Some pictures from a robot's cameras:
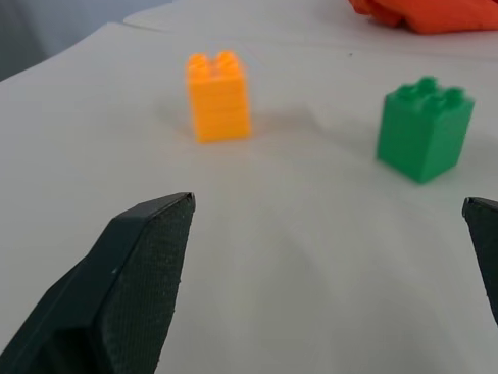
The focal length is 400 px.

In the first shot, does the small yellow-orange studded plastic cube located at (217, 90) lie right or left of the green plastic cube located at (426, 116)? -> left
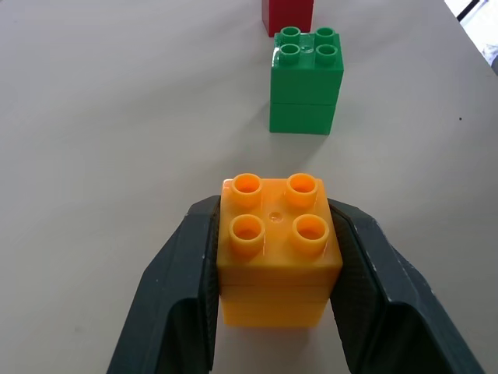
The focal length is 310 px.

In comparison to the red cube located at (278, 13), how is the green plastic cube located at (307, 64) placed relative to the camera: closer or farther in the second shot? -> closer
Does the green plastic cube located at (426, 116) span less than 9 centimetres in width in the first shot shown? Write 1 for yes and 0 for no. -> 1
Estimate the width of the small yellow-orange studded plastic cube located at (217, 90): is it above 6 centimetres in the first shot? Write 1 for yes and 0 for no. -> 0
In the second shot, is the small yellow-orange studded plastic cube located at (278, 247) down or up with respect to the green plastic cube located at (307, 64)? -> down
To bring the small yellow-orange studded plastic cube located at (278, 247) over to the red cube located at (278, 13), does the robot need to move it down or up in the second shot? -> up
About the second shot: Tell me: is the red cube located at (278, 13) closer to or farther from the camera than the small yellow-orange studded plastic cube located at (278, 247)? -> farther
